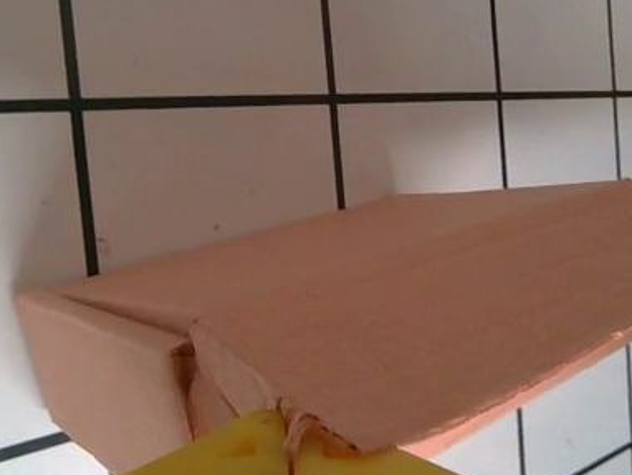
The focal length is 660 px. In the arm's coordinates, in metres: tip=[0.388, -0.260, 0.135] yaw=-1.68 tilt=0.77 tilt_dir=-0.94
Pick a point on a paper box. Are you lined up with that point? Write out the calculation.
Paper box: at (535, 272)
Spot straight below the gripper: (178, 399)
Offset right in the image ≈ 0.062 m
Offset up in the image ≈ 0.023 m
Image right, in the arm's axes = (cos(yaw), sin(yaw)) = (cos(-1.68), sin(-1.68)) = (-0.109, -0.994)
Image up, in the arm's axes = (-sin(yaw), cos(yaw)) = (0.994, -0.109)
Move = offset right × image right + offset up × image up = 0.062 × (-0.109, -0.994) + 0.023 × (0.994, -0.109) = (0.016, -0.064) m
Target = tip + move = (0.388, -0.260) + (0.016, -0.064) = (0.404, -0.324) m
Distance to move = √(0.016² + (-0.064)²) = 0.066 m
Lined up (within 0.02 m)? 0.066 ≥ 0.02, so no
